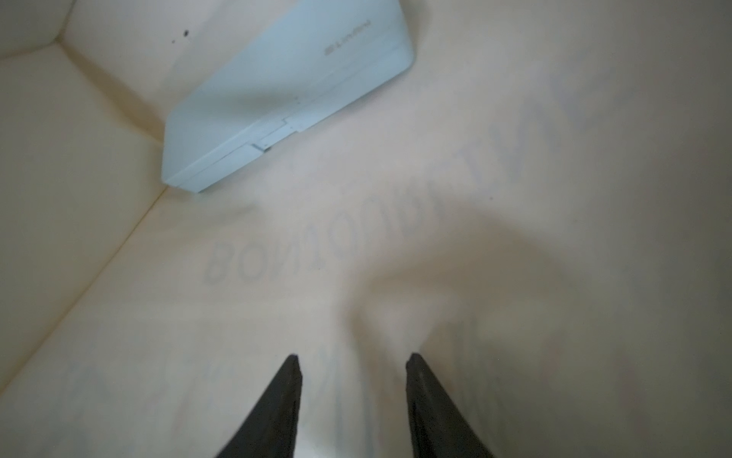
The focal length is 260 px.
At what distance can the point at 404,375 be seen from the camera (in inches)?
4.28

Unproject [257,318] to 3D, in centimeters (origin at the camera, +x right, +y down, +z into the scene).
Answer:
(-5.4, 4.7, 14.0)

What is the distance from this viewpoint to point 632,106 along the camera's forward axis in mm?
90

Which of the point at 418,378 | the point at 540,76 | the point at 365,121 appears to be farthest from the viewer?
the point at 365,121

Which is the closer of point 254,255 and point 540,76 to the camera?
point 540,76

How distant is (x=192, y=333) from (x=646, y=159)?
224 millimetres

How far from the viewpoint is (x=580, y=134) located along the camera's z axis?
94 mm

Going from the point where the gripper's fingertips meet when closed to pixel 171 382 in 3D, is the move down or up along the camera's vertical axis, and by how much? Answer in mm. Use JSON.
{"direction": "down", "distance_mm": 37}

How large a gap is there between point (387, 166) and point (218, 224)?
0.396 feet

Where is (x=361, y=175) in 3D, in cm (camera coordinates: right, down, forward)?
(0.2, -2.4, 13.2)

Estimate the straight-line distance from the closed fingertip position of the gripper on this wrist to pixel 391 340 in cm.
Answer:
2.4

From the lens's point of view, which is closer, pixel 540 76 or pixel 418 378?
pixel 418 378

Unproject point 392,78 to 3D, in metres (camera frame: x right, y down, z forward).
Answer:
(0.019, -0.074, 0.138)

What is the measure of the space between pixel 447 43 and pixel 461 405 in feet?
0.497

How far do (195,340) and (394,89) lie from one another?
0.578 ft

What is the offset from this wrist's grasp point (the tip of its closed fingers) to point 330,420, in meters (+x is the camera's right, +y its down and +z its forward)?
(-0.012, 0.032, 0.022)

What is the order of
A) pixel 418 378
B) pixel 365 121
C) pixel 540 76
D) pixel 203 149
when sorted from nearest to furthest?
1. pixel 418 378
2. pixel 540 76
3. pixel 365 121
4. pixel 203 149

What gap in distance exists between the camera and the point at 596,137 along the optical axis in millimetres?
92

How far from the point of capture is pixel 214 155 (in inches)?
6.57

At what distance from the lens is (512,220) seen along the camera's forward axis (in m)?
0.099

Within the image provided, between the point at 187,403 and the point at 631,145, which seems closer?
the point at 631,145

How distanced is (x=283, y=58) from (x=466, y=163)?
11.8cm

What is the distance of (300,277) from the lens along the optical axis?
0.440 ft

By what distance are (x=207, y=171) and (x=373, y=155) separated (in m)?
0.122

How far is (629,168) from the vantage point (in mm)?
88

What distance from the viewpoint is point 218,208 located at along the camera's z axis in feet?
0.584

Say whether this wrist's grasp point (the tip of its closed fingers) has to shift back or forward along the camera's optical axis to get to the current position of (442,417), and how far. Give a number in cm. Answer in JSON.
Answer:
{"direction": "back", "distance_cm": 3.0}
